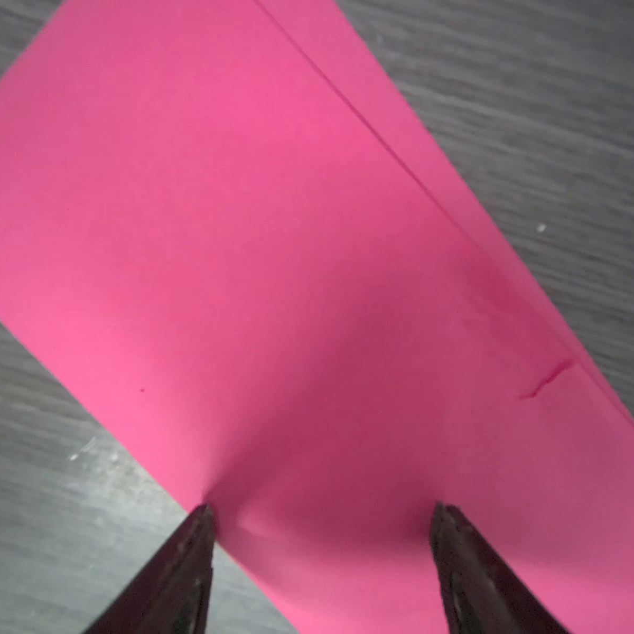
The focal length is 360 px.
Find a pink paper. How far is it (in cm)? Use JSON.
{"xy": [199, 205], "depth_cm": 8.6}
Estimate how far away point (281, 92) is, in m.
0.082
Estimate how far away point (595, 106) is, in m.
0.082
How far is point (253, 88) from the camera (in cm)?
8.2
